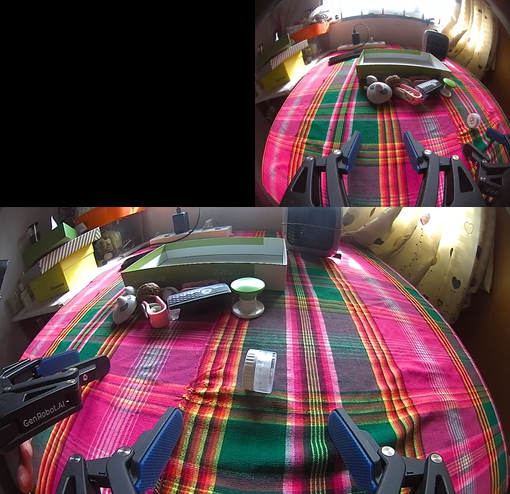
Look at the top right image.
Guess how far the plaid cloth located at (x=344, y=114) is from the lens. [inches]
5.8

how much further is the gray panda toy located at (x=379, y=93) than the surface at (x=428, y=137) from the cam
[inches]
1.4

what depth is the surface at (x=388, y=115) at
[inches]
5.8

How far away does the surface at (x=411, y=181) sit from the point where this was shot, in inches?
3.3

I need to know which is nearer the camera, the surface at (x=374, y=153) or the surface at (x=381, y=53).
surface at (x=374, y=153)

